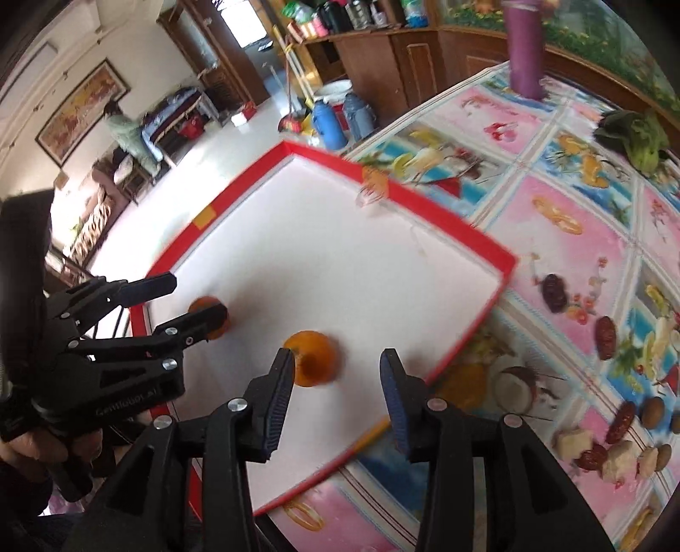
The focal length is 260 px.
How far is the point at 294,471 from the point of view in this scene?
0.131 m

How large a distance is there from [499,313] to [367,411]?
0.105 metres

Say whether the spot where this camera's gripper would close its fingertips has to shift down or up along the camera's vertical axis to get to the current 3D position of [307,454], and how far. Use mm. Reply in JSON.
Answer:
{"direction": "down", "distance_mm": 65}

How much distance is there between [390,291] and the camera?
0.553 ft

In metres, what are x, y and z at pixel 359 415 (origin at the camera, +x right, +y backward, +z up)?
(0.013, -0.138, -0.074)

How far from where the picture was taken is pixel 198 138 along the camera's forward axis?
2991 mm

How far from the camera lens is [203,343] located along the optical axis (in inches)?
7.69

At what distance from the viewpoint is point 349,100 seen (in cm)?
123.1

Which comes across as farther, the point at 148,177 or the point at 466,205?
the point at 148,177

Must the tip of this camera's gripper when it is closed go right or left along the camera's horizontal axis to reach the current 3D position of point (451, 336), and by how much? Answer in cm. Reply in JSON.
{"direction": "right", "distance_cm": 6.7}

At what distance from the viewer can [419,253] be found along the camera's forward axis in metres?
0.175

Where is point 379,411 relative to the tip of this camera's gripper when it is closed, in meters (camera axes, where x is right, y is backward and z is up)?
(0.023, -0.007, -0.034)

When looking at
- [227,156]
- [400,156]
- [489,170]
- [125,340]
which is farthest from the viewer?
[227,156]

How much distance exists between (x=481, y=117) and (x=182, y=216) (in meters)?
2.270

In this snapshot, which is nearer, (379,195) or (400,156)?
(379,195)

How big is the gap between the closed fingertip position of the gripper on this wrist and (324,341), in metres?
0.021

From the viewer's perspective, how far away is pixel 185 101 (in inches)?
87.44

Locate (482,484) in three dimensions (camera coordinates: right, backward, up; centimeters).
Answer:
(8.5, -10.2, -11.6)

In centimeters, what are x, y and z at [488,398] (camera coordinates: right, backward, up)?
(9.1, -12.8, -6.7)

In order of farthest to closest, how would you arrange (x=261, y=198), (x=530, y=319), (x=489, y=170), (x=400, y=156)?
(x=261, y=198) > (x=400, y=156) > (x=489, y=170) > (x=530, y=319)

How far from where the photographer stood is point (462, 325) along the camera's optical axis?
0.144 metres

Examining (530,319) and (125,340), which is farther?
(530,319)

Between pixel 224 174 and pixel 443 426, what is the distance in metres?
2.365

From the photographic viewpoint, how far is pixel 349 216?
20.8cm

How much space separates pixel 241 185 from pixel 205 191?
2.113 metres

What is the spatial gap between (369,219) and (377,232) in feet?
0.052

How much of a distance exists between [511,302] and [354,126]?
1566 mm
